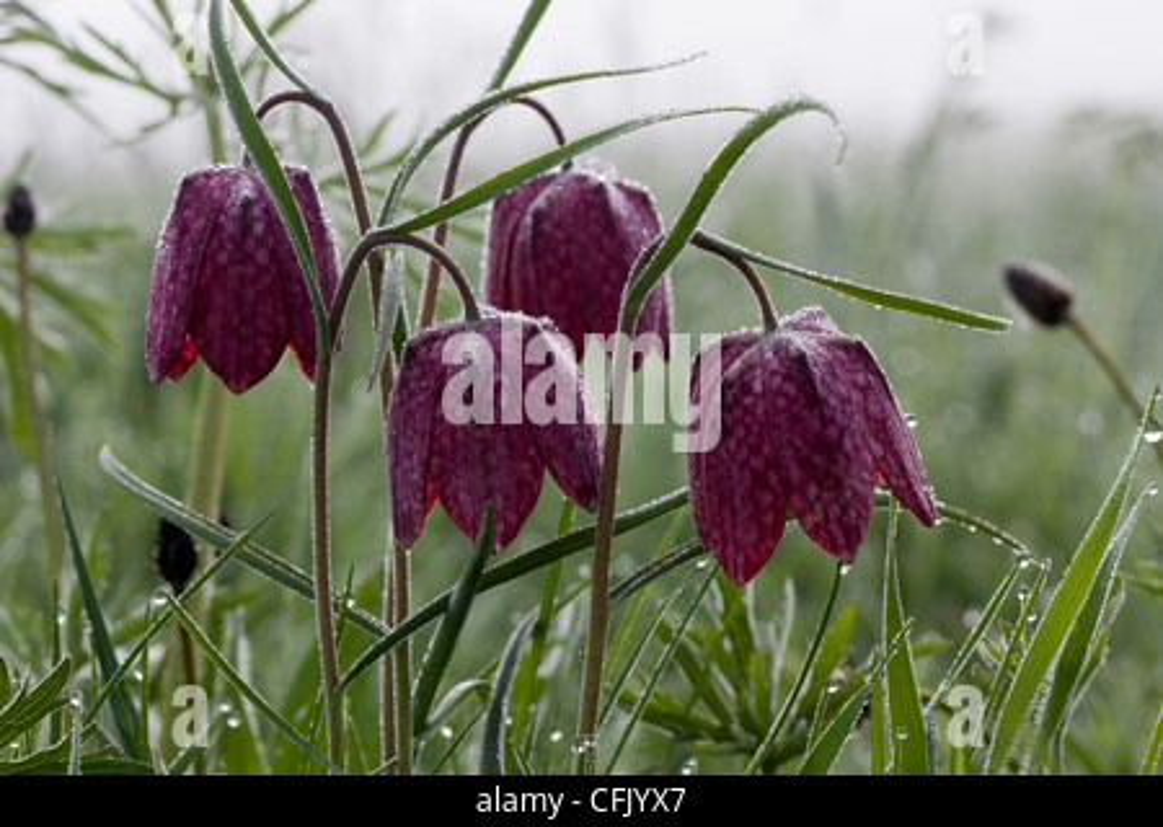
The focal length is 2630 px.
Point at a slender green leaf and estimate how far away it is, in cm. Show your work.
Location: (541, 166)
Endpoints: (394, 228), (745, 109)
Span in the image = √((745 − 394)² + (228 − 109)²) = 371 px
Physical span ≈ 5.7 cm
Distance = focal length × physical span / span in the image = 2630 × 5.7 / 371 = 40.4 cm
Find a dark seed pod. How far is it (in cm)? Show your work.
Location: (174, 554)
Endpoints: (164, 518), (179, 590)
Span in the image = √((179 − 164)² + (590 − 518)²) = 74 px
Physical span ≈ 1.4 cm
Distance = focal length × physical span / span in the image = 2630 × 1.4 / 74 = 49.8 cm
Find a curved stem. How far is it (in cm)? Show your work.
Location: (321, 463)
Endpoints: (332, 758), (383, 231)
Span in the image = √((383 − 332)² + (758 − 231)²) = 529 px
Physical span ≈ 8.6 cm
Distance = focal length × physical span / span in the image = 2630 × 8.6 / 529 = 42.8 cm
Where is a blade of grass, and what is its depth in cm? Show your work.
Location: (867, 290)
Endpoints: (706, 239), (1006, 329)
Span in the image = √((1006 − 706)² + (329 − 239)²) = 313 px
Physical span ≈ 4.9 cm
Distance = focal length × physical span / span in the image = 2630 × 4.9 / 313 = 41.2 cm
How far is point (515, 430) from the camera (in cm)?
42.2
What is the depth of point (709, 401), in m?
0.426
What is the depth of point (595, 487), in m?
0.424
